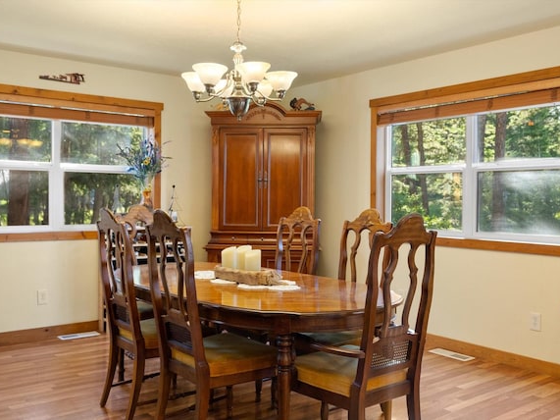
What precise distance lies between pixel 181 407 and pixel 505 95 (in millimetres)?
3146

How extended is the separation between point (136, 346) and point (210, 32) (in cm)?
227

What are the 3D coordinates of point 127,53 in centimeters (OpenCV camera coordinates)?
(-126, -129, 464)

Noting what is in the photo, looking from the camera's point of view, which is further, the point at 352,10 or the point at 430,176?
the point at 430,176

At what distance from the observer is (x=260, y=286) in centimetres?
297

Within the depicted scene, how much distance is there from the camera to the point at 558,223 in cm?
406

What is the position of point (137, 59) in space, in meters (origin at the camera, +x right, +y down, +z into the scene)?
(-1.22, -1.29, 4.83)

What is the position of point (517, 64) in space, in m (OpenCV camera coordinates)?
(1.72, -1.06, 4.12)

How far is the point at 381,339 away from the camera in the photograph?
7.60 feet

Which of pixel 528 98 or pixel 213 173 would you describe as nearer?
pixel 528 98

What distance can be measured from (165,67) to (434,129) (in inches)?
96.6

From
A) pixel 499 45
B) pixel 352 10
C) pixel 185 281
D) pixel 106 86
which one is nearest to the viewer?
pixel 185 281

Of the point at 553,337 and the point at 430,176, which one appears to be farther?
the point at 430,176

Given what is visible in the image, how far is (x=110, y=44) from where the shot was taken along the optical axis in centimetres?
437

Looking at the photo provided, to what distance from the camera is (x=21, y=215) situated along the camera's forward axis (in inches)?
189

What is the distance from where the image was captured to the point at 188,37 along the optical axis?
4138mm

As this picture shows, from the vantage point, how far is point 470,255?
14.6 ft

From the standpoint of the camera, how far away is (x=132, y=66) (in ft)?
16.7

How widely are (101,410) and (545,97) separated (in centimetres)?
355

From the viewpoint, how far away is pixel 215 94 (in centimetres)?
330

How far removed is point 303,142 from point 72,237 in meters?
2.27

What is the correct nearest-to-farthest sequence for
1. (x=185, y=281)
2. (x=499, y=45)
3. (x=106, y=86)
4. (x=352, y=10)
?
1. (x=185, y=281)
2. (x=352, y=10)
3. (x=499, y=45)
4. (x=106, y=86)

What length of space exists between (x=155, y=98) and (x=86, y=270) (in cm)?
173
